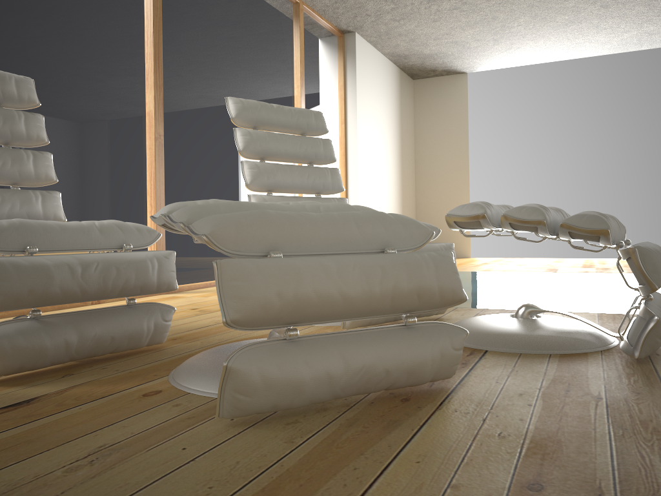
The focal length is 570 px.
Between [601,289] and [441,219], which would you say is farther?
[441,219]

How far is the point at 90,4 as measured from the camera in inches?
118

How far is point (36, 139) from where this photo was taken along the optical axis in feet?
6.97

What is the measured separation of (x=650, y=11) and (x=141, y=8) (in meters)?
4.83

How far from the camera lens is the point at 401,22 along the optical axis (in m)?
5.73

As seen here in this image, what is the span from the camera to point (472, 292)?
10.7 feet

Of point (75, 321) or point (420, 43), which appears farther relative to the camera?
point (420, 43)

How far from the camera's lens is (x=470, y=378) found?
1337mm

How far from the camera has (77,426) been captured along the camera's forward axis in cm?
104

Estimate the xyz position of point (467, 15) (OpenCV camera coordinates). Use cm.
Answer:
(133, -209, 558)

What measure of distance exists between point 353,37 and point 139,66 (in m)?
3.17

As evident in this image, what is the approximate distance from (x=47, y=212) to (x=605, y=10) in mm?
5421

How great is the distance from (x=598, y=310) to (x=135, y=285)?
1894mm

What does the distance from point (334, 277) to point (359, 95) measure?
5178 mm

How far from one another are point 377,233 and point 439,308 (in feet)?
0.70

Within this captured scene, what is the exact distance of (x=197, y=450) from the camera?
3.01 feet

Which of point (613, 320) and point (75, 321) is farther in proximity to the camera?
point (613, 320)

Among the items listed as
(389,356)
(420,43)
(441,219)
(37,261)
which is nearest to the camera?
(389,356)

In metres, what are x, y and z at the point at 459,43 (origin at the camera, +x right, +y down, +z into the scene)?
(1.44, -2.09, 6.39)

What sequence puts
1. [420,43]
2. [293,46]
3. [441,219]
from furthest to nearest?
1. [441,219]
2. [420,43]
3. [293,46]

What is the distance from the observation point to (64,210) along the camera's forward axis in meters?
2.82

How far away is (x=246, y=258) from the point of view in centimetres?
113

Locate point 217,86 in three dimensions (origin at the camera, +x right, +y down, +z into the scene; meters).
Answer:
(-0.79, -1.01, 3.99)
